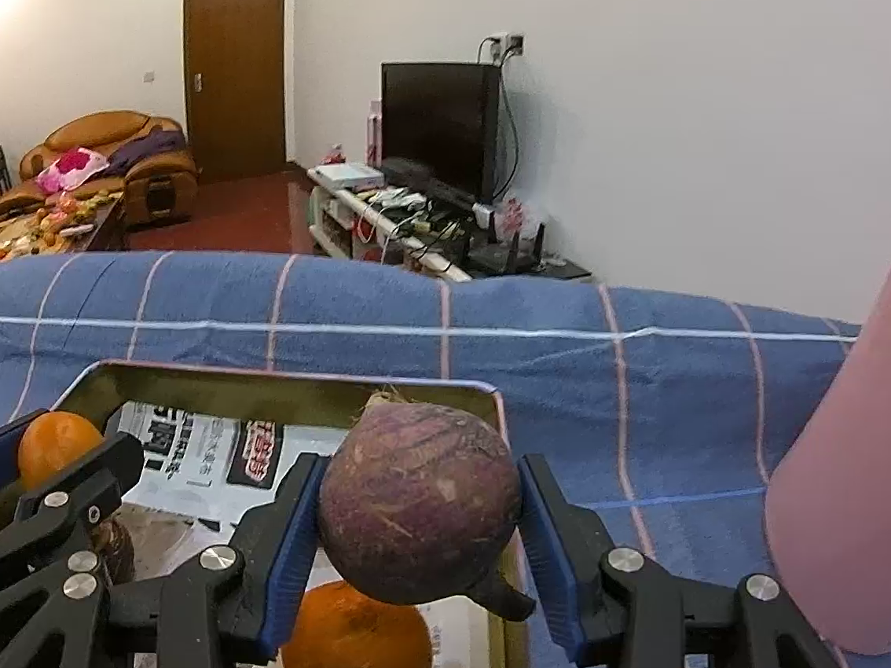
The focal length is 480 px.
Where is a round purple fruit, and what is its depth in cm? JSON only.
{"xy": [421, 499], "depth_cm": 8.8}
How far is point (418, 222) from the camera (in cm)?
148.4
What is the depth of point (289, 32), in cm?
348.4
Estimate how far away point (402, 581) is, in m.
0.087
